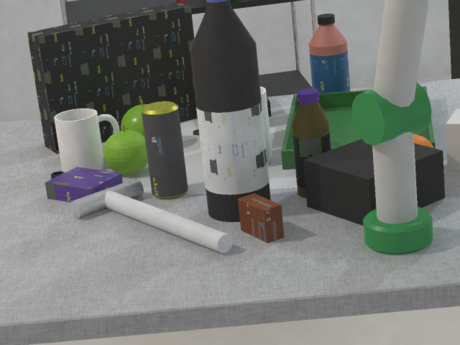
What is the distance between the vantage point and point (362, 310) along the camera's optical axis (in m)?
1.39

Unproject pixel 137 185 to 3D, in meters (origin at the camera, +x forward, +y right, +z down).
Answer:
(1.738, -0.134, 0.018)

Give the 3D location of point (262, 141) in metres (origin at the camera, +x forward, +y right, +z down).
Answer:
(1.611, 0.044, -0.041)

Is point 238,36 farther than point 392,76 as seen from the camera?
Yes

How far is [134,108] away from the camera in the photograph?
193.6 centimetres

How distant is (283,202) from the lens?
1674mm

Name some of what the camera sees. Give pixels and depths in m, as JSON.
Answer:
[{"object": "mug", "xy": [81, 138], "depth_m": 1.853}, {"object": "bottle", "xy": [308, 133], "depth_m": 1.643}]

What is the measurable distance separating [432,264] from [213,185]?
0.34 meters

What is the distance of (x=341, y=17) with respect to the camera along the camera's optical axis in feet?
17.15

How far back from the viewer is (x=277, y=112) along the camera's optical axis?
6.843 feet

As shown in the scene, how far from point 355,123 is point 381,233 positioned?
13.9 centimetres

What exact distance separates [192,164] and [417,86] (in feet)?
1.71

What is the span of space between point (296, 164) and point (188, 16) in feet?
1.56

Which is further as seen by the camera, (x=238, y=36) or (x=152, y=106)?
(x=152, y=106)

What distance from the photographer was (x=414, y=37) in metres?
1.37

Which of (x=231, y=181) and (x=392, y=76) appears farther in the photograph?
(x=231, y=181)

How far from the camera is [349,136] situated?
1912 mm

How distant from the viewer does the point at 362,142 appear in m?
1.67
